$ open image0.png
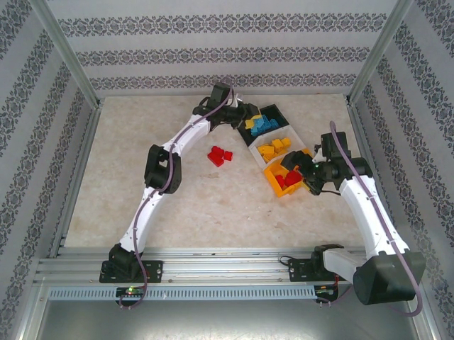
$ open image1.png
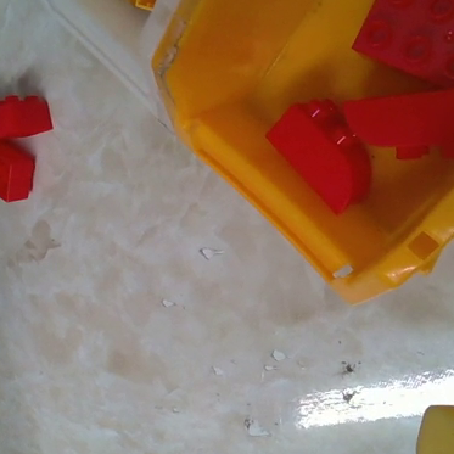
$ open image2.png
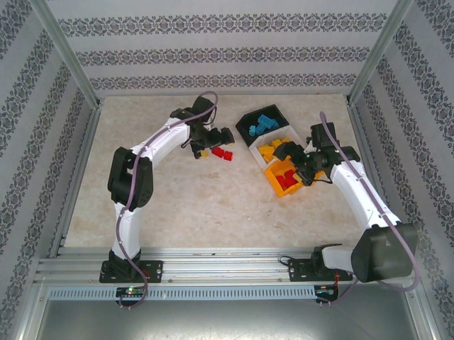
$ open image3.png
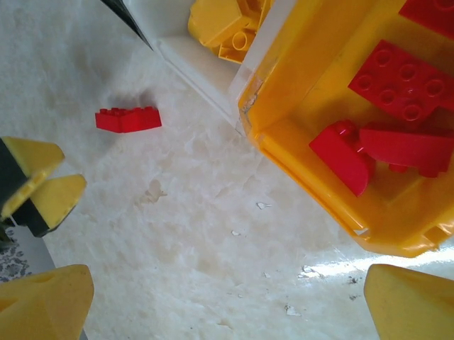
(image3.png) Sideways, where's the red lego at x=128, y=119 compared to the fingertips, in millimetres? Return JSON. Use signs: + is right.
{"right_mm": -110}
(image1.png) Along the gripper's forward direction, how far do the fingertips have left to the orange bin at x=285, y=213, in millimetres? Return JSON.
{"estimate_mm": 126}
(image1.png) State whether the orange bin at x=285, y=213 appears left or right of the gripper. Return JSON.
{"estimate": "right"}
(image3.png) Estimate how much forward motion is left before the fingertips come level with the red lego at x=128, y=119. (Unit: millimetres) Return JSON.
{"estimate_mm": 237}
